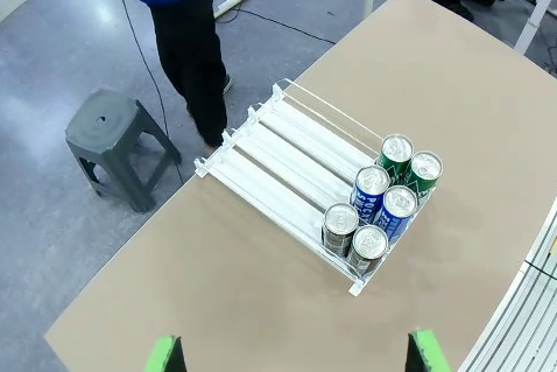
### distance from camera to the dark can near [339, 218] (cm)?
61.5

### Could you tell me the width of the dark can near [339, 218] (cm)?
4.4

